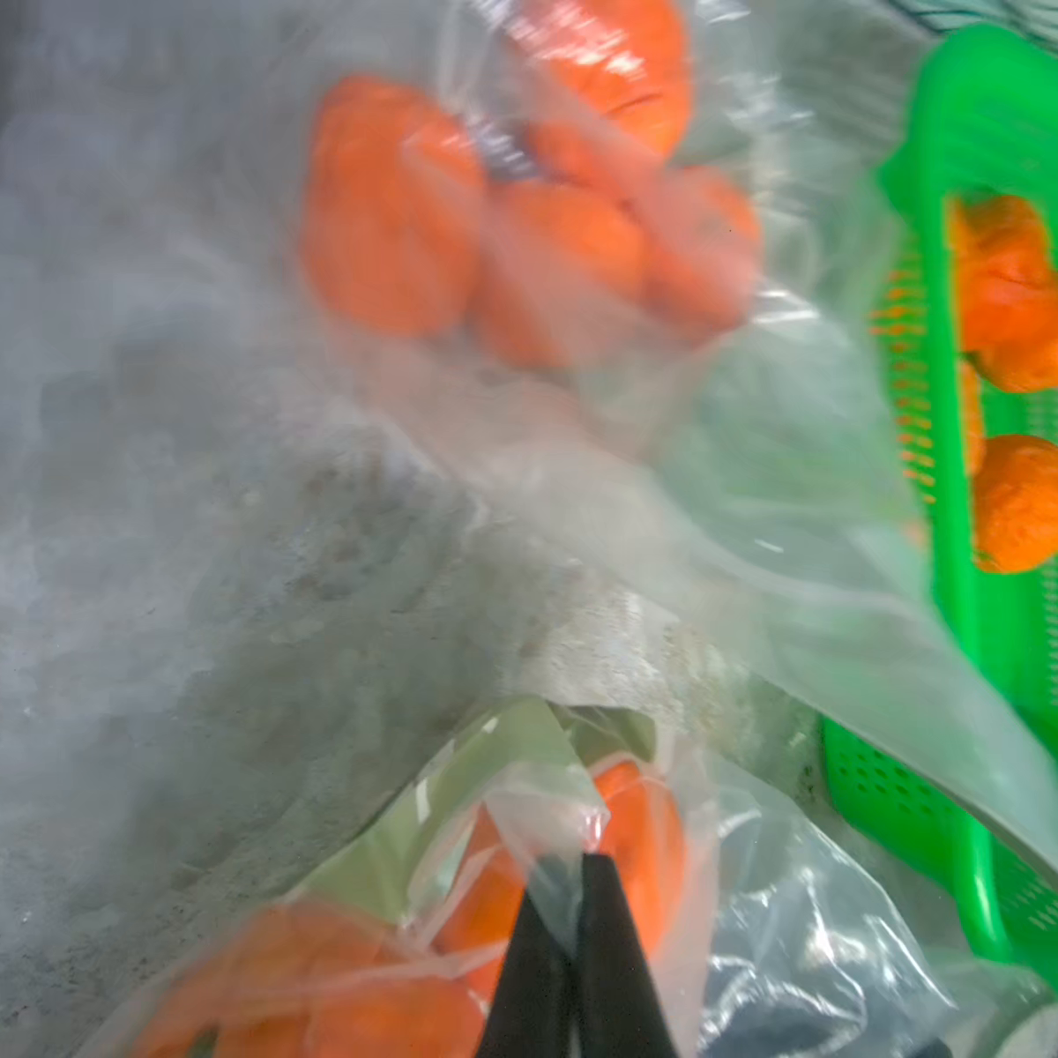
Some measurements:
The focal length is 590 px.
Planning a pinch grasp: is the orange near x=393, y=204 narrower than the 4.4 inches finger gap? yes
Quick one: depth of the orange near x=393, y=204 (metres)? approx. 0.171 metres
